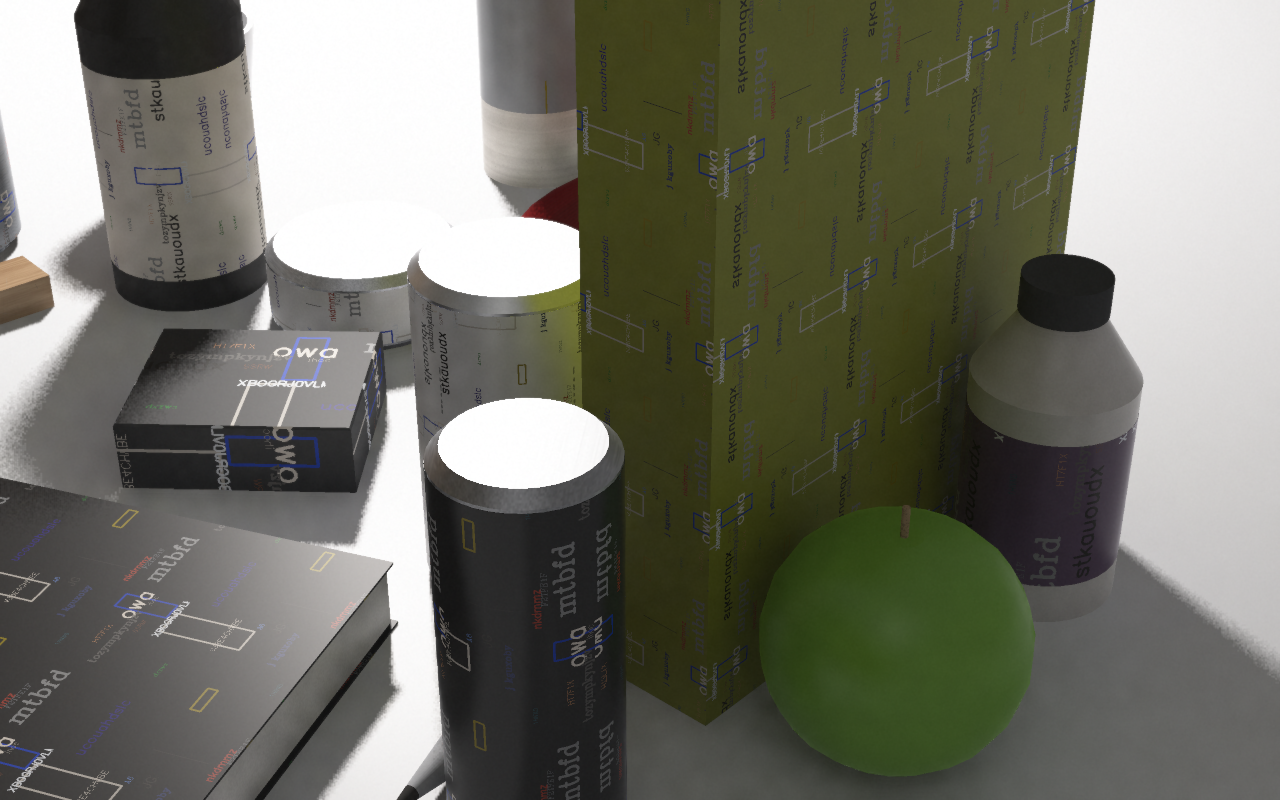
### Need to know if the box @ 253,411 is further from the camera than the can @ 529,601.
yep

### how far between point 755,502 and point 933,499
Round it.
4 in

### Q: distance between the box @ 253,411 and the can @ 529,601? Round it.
10 in

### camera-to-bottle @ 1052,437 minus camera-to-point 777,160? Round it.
3 in

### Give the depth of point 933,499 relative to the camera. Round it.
27 in

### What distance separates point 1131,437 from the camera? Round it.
25 in

